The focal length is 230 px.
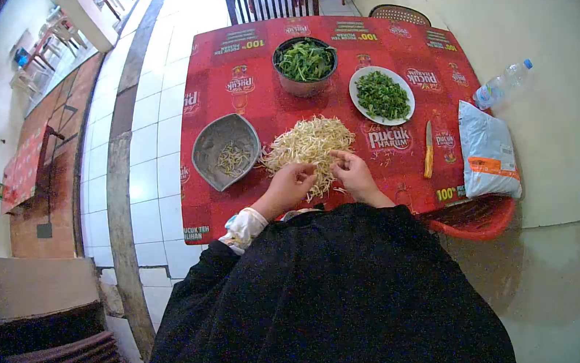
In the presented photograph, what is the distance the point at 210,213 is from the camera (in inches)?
23.44

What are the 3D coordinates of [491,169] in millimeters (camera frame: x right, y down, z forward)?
(649, -42, 507)

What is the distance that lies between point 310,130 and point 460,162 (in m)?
0.534

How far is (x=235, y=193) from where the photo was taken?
1.990 ft

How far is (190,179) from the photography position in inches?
24.22

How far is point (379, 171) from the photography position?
1.997 ft

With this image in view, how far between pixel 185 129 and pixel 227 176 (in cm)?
22.5

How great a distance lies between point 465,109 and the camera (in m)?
0.563

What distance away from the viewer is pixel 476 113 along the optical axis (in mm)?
537

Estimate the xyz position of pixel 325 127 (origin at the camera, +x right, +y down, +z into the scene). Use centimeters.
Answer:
(9.5, -14.6, 59.7)

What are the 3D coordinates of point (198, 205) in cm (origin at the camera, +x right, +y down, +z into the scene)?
(-25.9, 6.8, 59.9)

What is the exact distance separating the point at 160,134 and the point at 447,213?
1738 millimetres

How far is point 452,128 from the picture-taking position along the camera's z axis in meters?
0.629

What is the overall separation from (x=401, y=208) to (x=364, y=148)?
205mm

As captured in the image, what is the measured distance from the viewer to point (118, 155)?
4.541ft

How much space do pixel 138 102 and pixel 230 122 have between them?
1.423m

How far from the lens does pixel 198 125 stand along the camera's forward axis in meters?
0.645

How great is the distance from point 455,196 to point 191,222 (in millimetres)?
818
